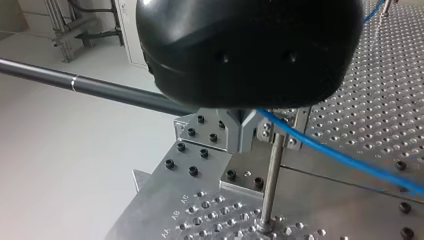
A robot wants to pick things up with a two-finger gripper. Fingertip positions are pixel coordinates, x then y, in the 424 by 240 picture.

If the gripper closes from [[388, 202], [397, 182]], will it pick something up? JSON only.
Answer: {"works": true}

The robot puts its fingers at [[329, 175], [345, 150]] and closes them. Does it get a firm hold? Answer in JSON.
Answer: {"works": false, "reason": "slips"}

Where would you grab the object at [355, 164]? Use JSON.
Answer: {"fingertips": [[365, 187], [377, 165]]}

